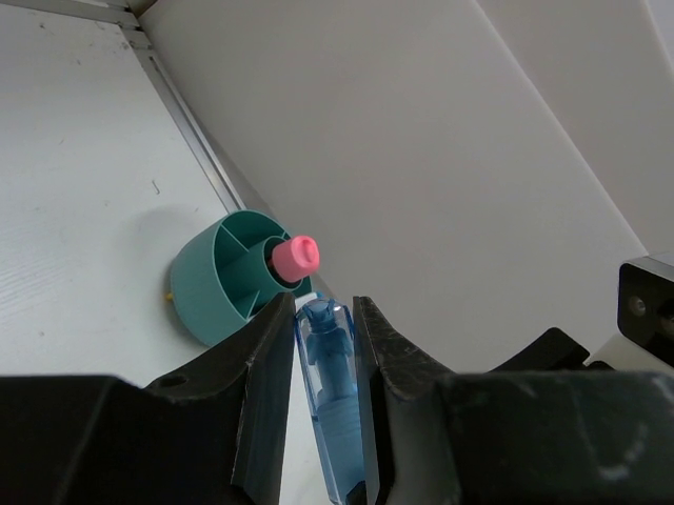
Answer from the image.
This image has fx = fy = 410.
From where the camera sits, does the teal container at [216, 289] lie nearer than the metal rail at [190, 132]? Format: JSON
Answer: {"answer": true}
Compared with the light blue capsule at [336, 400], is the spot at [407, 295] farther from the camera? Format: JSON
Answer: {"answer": true}
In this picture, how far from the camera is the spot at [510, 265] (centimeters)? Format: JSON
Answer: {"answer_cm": 58}
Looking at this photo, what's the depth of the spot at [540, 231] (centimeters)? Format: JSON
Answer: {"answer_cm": 56}
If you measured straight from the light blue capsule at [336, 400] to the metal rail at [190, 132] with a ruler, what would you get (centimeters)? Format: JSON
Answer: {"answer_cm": 55}
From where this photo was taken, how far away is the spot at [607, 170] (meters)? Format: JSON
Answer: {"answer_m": 0.52}
